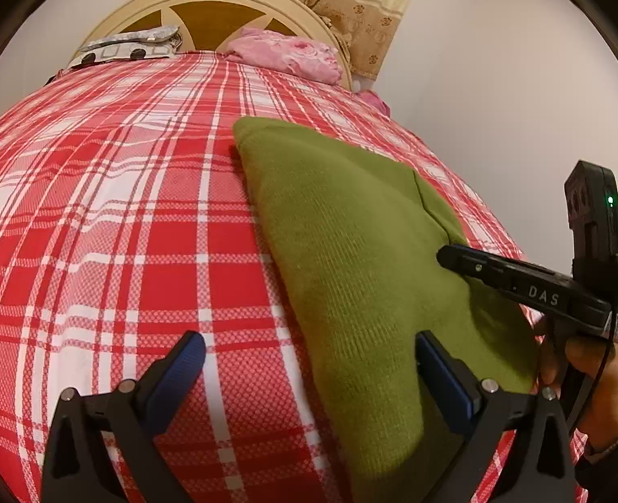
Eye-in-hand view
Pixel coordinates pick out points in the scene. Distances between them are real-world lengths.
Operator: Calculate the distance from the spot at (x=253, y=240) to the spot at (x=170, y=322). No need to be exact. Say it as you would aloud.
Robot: eight centimetres
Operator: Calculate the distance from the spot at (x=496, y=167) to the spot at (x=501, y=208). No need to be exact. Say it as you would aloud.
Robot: twenty-six centimetres
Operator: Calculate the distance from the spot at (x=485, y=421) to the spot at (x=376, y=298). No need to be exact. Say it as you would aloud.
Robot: six centimetres
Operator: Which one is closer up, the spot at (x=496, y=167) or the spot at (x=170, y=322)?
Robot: the spot at (x=170, y=322)
